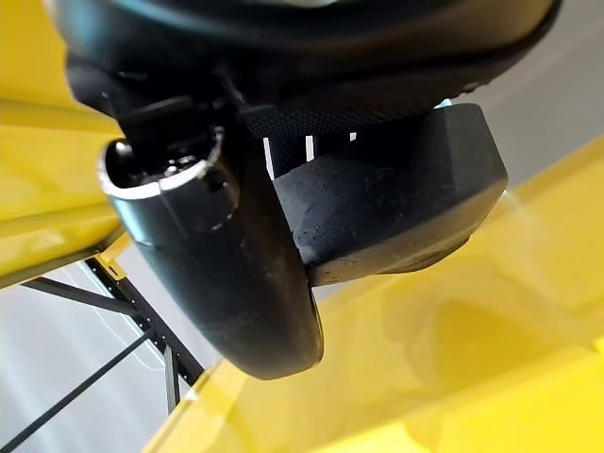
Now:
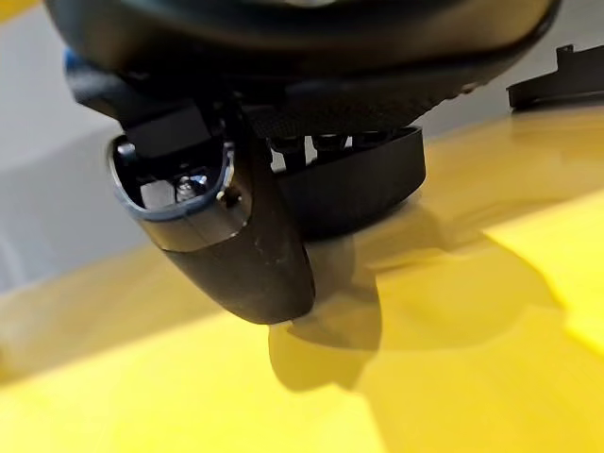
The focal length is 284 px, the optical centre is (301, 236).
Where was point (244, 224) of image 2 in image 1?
on the gripper
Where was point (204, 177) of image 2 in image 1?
moved
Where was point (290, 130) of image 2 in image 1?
on the gripper
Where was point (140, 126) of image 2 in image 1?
on the gripper
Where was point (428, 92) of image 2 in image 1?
on the gripper
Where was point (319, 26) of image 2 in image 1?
on the gripper
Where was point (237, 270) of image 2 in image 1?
on the gripper
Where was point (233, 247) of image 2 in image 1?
on the gripper
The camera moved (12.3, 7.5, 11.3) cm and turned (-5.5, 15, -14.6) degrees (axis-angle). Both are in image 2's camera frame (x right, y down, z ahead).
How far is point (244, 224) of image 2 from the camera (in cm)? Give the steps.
In image 1: it moves with the camera, so can't triangulate
Depth ≈ 6.0 cm
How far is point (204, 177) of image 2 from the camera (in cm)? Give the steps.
In image 1: it moved, so can't triangulate
Depth ≈ 5.6 cm
